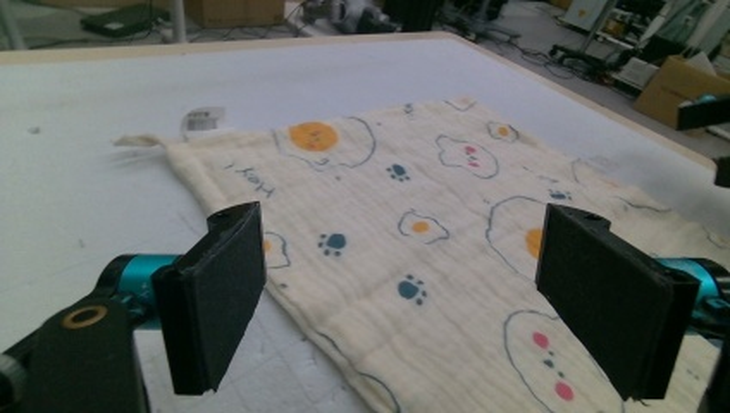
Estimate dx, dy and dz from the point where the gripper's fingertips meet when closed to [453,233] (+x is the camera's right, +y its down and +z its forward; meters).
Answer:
(0.044, 0.009, 0.113)

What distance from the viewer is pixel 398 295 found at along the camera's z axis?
7.21 inches

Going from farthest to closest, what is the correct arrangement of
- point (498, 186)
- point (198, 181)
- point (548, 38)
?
point (548, 38) > point (498, 186) > point (198, 181)

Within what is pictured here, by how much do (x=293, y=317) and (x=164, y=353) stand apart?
1.98 inches

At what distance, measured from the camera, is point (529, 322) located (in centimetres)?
18.7

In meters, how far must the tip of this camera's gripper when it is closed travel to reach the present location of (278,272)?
0.086

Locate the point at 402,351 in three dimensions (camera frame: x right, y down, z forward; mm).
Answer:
(16, 63, 161)

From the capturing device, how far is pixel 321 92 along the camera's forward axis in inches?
13.12

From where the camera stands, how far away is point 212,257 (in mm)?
71

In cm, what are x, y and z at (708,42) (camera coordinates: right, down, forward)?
(258.3, -123.9, 280.3)

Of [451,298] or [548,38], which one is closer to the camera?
[451,298]

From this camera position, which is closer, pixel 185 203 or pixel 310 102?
pixel 185 203

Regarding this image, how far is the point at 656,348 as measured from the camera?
62mm

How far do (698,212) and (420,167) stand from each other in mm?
247

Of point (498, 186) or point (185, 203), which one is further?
point (498, 186)

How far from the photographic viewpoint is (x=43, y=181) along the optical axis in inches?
7.48

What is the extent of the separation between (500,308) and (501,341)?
0.062 ft

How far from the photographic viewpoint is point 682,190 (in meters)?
0.340

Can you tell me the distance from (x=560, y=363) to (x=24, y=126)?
318 millimetres

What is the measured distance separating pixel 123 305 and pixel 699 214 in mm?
409

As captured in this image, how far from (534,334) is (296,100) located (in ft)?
0.796

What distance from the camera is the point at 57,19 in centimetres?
177.3

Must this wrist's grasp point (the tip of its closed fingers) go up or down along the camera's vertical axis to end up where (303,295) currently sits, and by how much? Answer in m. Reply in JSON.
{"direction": "down", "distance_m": 0.033}

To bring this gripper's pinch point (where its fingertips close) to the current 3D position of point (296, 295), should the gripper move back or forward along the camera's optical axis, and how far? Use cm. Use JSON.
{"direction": "forward", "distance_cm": 5.8}

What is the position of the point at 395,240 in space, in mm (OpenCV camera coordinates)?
(17, 19, 212)

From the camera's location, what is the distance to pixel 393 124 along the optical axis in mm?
315

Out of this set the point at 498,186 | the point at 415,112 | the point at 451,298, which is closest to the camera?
the point at 451,298
